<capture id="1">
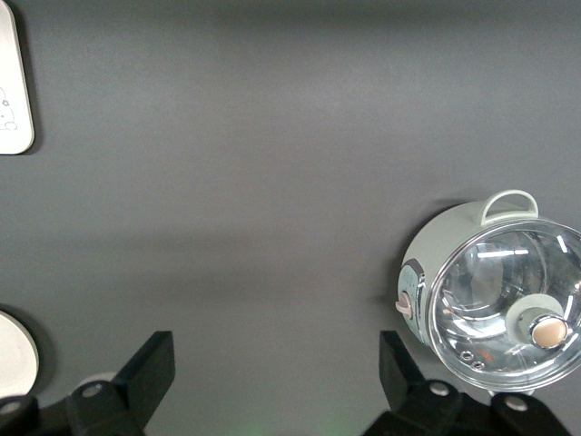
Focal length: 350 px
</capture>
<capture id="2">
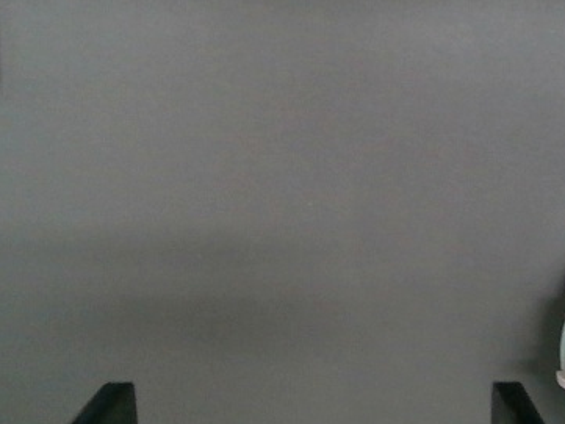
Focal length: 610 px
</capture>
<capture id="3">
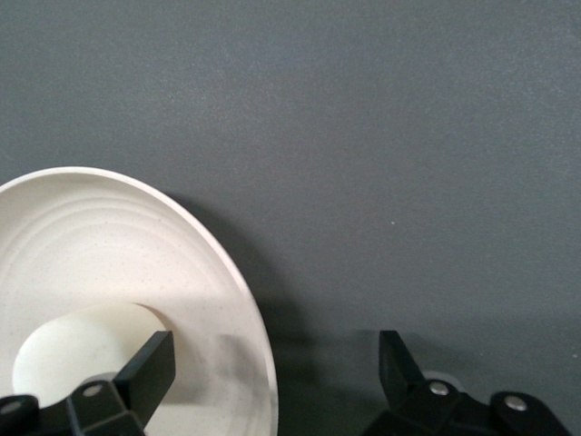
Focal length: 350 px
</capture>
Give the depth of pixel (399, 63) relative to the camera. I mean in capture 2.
The camera is separated from pixel (399, 63) by 55.1 cm.
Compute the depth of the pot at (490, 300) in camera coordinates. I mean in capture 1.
The image puts the pot at (490, 300) at a depth of 57.5 cm.
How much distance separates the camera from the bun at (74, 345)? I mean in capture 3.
Measured from the camera, the bun at (74, 345) is 13.9 cm away.
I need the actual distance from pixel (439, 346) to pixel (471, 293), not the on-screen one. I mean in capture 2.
Taking depth into account, pixel (439, 346) and pixel (471, 293) are 6.5 cm apart.
